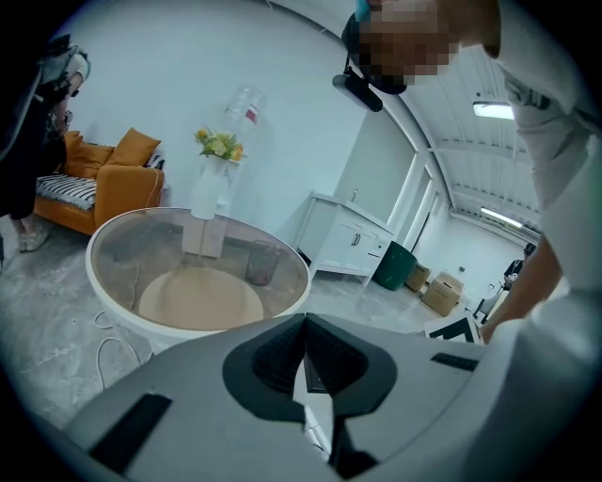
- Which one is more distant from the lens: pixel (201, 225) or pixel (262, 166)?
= pixel (262, 166)
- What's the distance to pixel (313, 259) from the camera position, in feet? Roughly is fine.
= 4
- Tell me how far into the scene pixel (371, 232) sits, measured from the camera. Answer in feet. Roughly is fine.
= 4
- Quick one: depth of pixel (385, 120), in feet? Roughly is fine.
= 5
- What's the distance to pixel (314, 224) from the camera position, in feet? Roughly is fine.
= 4
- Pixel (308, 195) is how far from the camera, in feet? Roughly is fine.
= 5
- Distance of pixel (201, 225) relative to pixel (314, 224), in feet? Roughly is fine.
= 3
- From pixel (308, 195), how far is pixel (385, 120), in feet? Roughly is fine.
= 6
